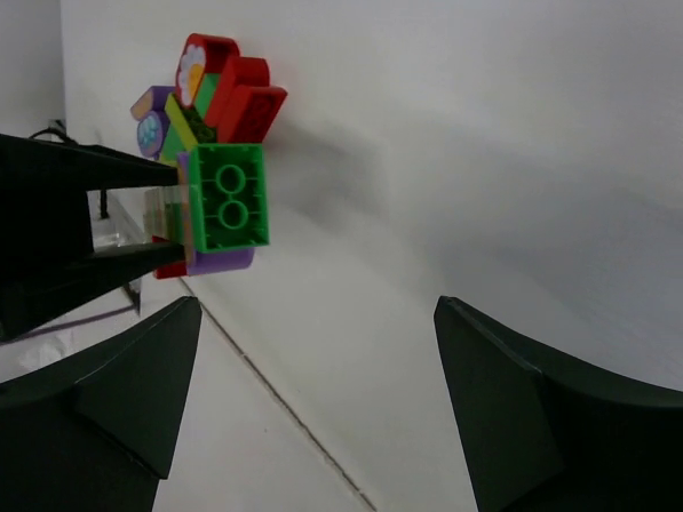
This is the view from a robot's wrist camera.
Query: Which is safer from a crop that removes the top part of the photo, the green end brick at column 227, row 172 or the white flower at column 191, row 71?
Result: The green end brick
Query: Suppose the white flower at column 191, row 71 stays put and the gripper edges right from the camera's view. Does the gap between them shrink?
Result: No
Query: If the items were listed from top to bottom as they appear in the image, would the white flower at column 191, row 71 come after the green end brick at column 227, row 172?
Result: No
